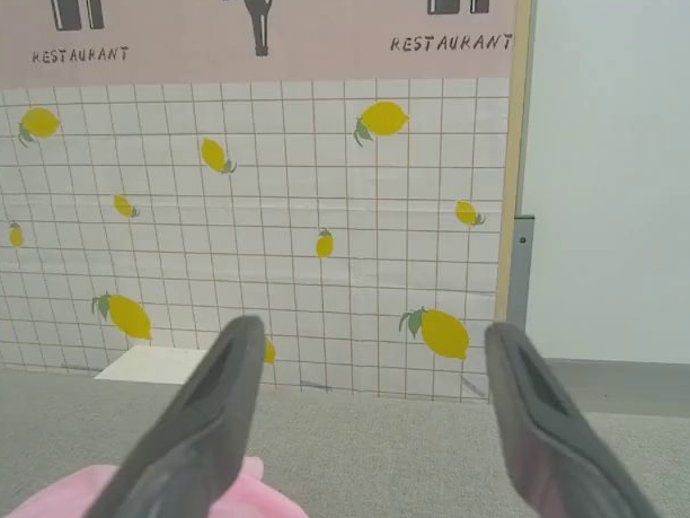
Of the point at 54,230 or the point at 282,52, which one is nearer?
the point at 282,52

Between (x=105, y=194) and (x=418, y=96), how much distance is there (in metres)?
0.57

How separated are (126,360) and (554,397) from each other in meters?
1.05

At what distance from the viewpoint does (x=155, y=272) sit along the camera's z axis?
1.03m

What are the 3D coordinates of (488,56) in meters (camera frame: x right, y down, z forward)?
(0.208, -0.292, 0.814)

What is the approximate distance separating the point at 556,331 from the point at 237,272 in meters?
0.63

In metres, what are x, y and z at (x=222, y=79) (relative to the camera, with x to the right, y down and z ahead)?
(-0.196, -0.285, 0.899)

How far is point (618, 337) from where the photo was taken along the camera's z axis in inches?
42.04

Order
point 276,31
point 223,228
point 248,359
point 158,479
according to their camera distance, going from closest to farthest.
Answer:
1. point 158,479
2. point 248,359
3. point 276,31
4. point 223,228

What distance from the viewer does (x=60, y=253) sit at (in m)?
1.05

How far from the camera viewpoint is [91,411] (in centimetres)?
44.6

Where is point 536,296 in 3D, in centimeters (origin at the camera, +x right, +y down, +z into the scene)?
(37.1, 7.4, 107.5)

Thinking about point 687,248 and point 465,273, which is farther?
point 687,248

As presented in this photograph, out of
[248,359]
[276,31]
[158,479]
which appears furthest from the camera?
[276,31]

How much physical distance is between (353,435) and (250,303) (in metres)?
0.63

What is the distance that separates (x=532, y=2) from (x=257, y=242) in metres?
0.56

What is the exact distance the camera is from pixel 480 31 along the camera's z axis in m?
0.81

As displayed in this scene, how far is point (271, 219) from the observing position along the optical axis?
95.1 cm

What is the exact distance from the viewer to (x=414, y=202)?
892 millimetres

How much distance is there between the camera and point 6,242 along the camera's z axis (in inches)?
42.12

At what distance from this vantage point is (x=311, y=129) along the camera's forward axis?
0.89 m

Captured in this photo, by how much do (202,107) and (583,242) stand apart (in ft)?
2.35

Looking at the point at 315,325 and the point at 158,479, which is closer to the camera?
the point at 158,479
